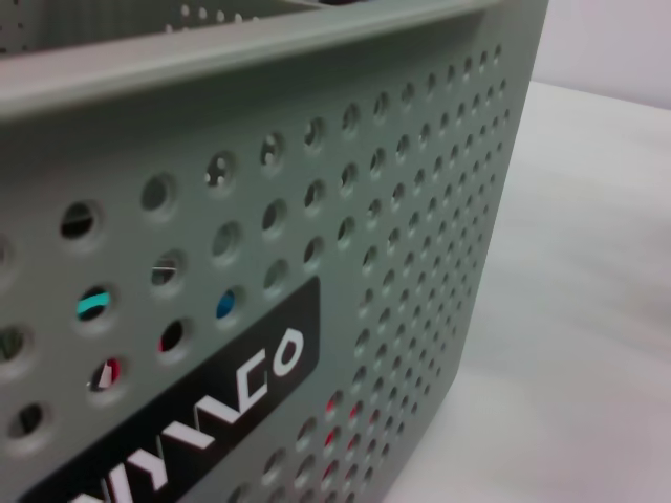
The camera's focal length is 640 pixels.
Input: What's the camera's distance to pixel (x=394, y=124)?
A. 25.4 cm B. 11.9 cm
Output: B. 11.9 cm
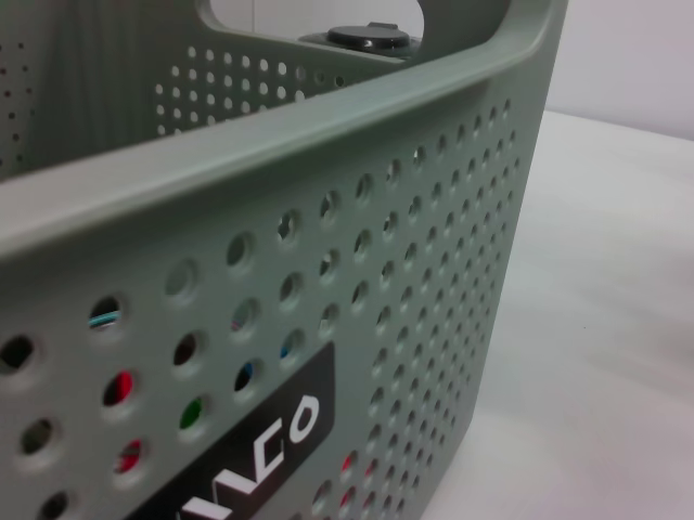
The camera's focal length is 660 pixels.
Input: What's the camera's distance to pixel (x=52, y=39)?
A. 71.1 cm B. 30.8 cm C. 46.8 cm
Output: B. 30.8 cm
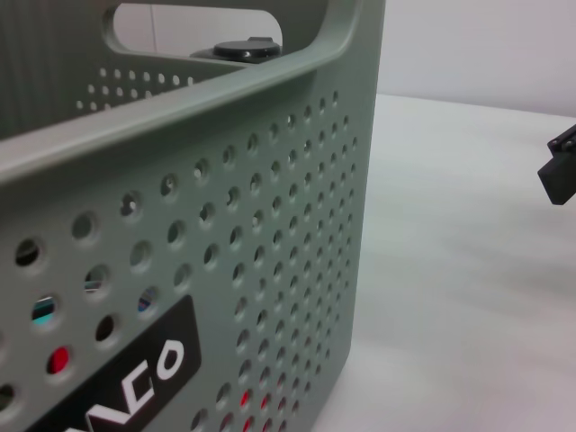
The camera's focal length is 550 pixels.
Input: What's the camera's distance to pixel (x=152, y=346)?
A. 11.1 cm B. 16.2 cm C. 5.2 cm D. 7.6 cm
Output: A. 11.1 cm
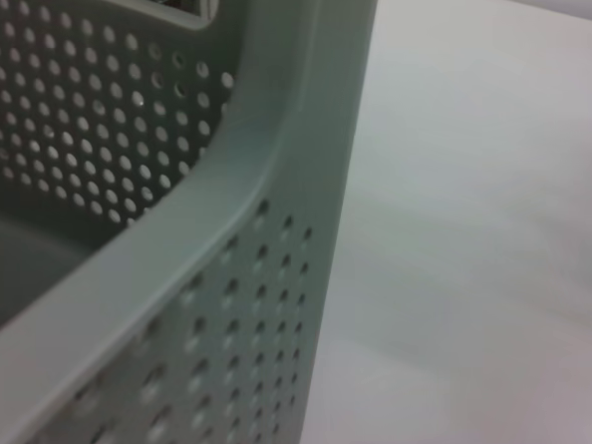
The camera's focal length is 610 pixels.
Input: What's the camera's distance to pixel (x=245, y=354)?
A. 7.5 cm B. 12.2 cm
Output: B. 12.2 cm
